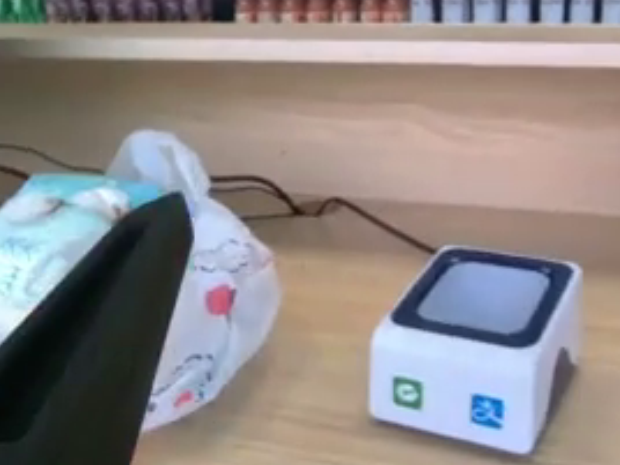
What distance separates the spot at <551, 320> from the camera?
Approximately 39.3 cm.

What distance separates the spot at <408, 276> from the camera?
Approximately 60.7 cm.

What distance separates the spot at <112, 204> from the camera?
Approximately 59.5 cm.

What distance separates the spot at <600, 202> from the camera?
Approximately 68.8 cm.

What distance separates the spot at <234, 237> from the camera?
Approximately 55.7 cm.

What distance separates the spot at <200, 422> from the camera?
Approximately 45.3 cm.

